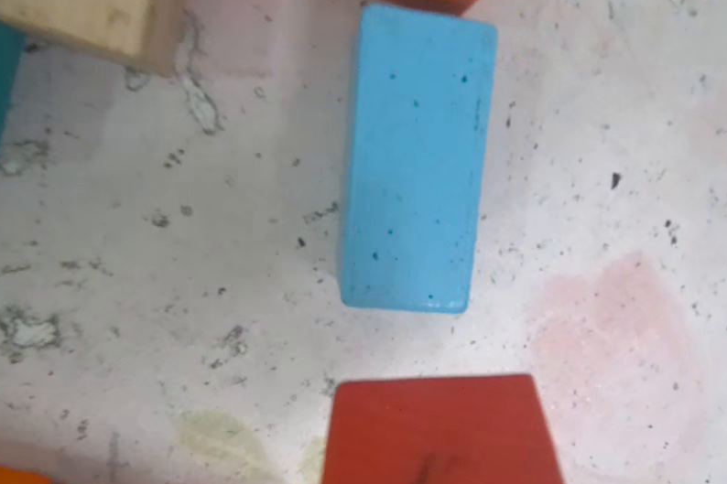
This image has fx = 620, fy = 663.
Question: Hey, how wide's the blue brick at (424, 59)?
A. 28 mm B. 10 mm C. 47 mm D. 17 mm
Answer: A.

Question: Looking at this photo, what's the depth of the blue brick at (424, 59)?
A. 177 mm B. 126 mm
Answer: B.

